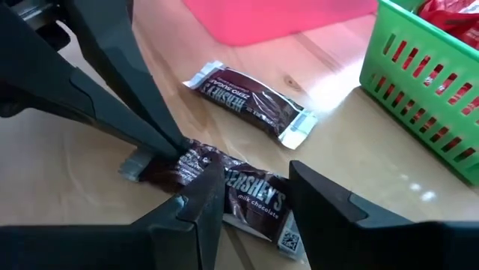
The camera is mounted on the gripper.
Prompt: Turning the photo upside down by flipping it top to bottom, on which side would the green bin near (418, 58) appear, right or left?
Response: right

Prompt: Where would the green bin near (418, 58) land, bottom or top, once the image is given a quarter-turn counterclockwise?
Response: top

